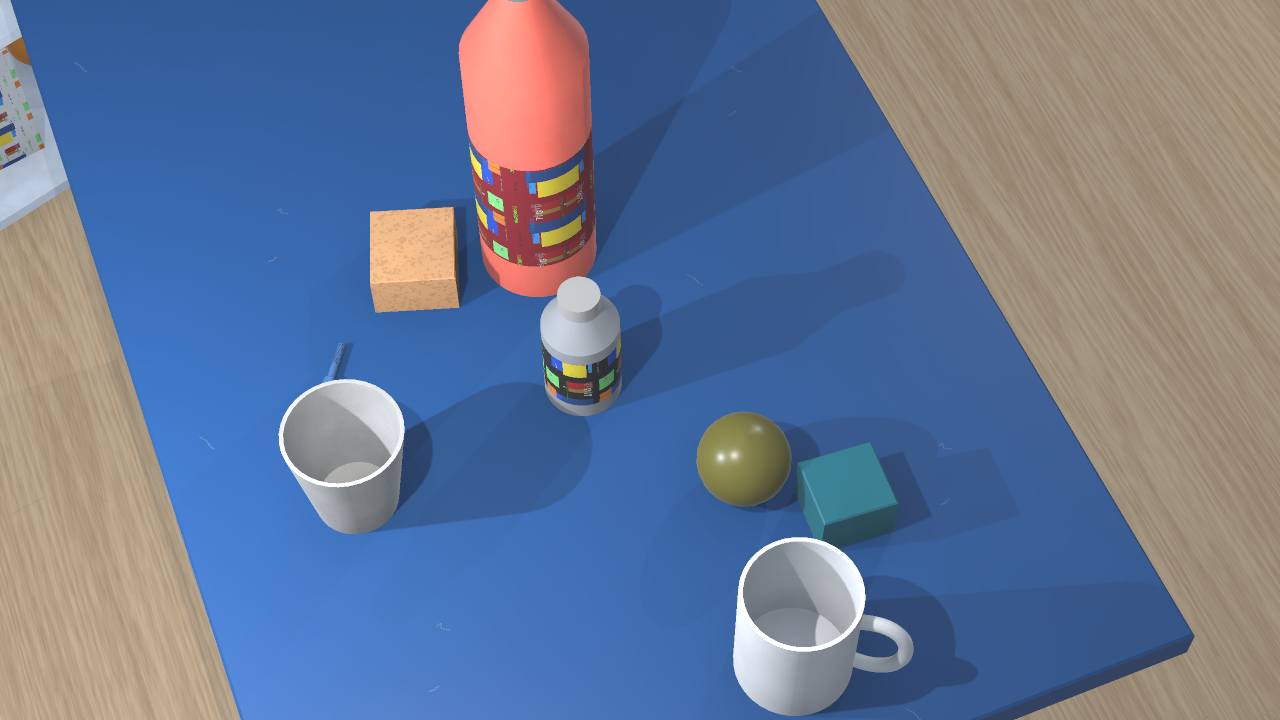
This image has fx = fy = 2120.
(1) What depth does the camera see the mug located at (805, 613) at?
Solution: 145 cm.
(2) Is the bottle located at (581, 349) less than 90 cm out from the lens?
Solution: No.
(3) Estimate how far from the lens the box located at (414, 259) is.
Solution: 157 cm.
